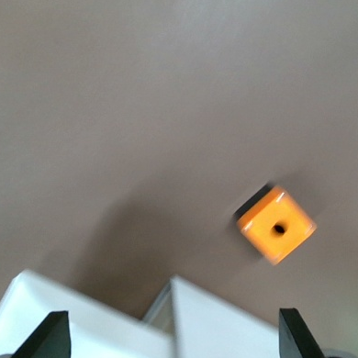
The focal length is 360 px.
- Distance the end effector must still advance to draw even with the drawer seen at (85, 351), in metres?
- about 0.23 metres
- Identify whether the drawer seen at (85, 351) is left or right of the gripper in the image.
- left
